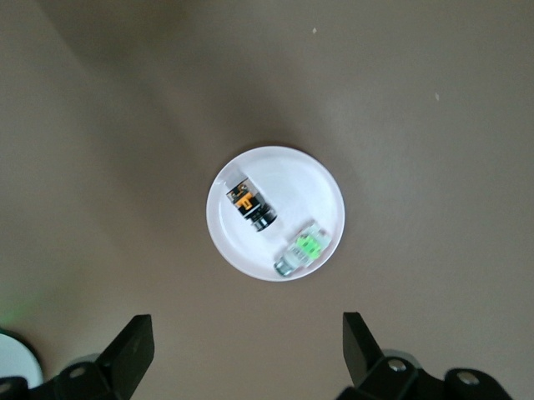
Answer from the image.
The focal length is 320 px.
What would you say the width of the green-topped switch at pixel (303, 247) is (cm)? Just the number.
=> 3.9
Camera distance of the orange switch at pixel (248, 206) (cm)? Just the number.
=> 40.9
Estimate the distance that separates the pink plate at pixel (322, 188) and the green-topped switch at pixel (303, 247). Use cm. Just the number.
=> 8.1
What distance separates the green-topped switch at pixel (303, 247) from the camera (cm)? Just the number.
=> 42.1
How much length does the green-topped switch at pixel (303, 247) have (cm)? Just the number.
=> 8.1
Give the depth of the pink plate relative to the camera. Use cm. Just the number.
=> 41.9
